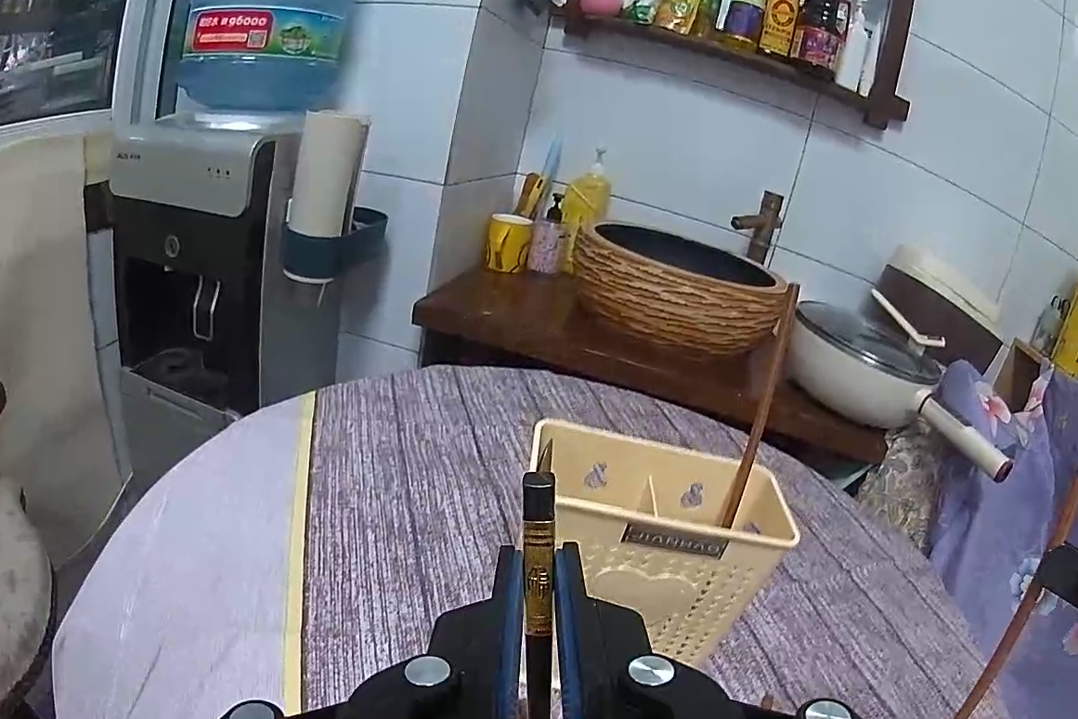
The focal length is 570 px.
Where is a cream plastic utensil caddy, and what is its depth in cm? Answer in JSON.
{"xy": [687, 565], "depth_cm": 27.2}
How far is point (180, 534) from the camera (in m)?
0.36
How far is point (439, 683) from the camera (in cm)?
7.6
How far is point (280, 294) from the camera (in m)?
0.76
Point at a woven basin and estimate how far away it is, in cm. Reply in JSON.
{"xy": [678, 295], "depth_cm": 80.3}
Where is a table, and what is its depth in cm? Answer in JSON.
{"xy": [409, 472], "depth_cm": 49.1}
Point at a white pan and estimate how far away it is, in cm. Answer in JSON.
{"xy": [863, 360], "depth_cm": 74.4}
